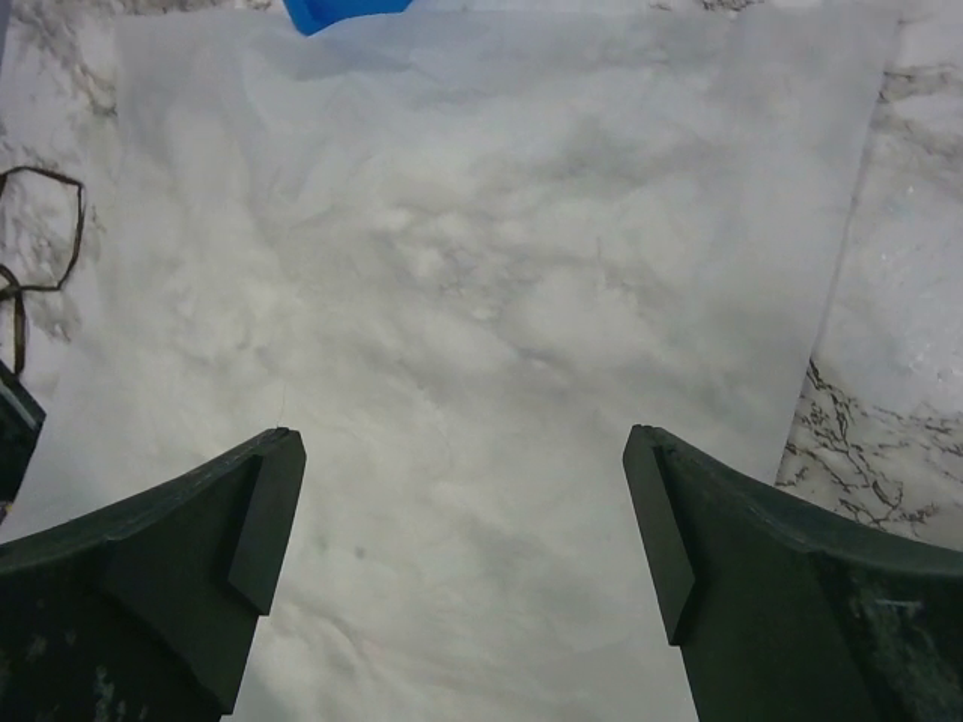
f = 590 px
| the paper at (459, 247) from gripper fingertips (inches) | 7.5 |
